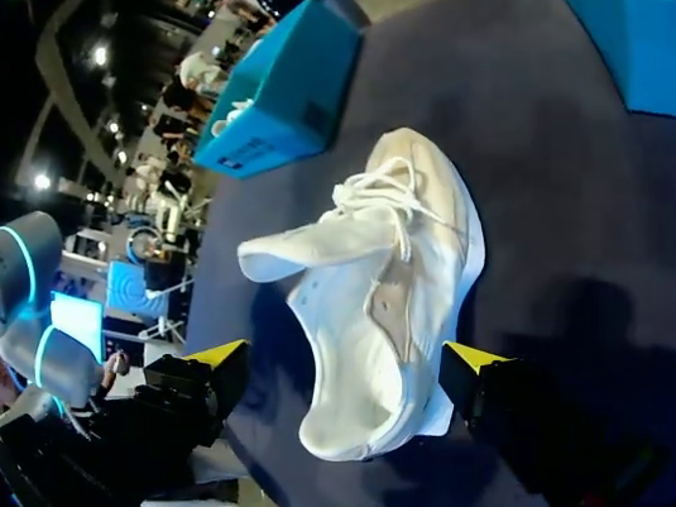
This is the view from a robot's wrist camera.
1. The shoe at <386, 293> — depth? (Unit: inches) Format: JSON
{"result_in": 5.7}
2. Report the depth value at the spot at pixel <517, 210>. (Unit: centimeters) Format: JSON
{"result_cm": 18.7}
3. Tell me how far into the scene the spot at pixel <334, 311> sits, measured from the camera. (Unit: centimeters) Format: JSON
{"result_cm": 19.3}
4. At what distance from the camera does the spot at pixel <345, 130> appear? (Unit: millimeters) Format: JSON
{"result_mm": 375}
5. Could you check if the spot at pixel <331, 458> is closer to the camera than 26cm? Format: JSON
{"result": true}
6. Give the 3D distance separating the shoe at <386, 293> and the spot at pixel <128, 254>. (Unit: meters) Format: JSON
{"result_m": 3.323}
